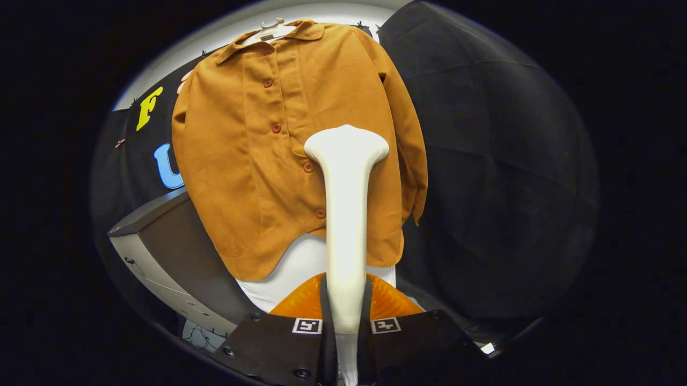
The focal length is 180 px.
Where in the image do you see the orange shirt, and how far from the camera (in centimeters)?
[247,177], 22.8 centimeters

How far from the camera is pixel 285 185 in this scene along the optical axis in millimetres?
239

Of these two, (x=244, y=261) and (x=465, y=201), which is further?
(x=465, y=201)

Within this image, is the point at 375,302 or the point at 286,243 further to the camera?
the point at 286,243

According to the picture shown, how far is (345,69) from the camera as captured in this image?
0.211 m

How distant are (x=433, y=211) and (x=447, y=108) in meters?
0.504

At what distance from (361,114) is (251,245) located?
0.299 m

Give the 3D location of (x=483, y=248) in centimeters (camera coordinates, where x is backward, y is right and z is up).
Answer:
(-46.4, 48.6, -19.8)

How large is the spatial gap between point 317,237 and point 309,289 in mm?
166

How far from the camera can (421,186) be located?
364 mm

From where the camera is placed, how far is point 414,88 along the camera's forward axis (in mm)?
613

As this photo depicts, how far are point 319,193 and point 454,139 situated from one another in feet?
1.839

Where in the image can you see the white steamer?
(346, 214)

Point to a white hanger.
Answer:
(267, 29)

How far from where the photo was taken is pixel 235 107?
0.202 m

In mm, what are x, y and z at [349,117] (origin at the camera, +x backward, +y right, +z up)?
(-239, 3, 145)

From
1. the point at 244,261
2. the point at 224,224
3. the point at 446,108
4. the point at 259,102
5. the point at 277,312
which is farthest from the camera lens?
the point at 446,108

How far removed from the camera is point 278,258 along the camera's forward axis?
0.873 ft

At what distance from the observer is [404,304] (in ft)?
0.281

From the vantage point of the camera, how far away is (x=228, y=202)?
0.229 meters
